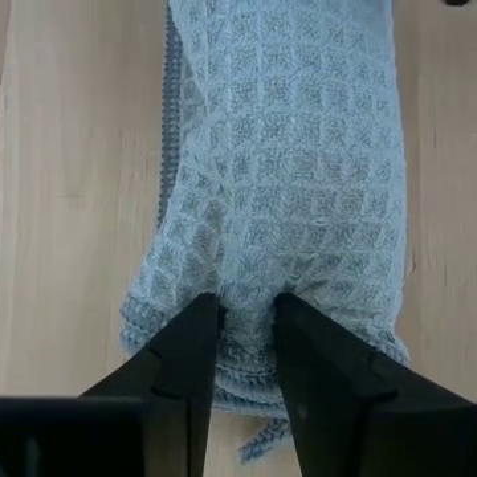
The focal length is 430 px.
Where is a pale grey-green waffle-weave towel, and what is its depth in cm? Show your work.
Pixel: (285, 194)
Opposite edges: (157, 230), (404, 230)
Size in pixels = 404 − 157 = 247 px
Actual size ≈ 5.9 cm
Distance = focal length × actual size ÷ size in pixels = 430 × 5.9 ÷ 247 = 10.3 cm
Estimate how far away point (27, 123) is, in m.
0.145
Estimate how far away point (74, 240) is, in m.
0.137
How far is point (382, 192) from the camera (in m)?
0.098
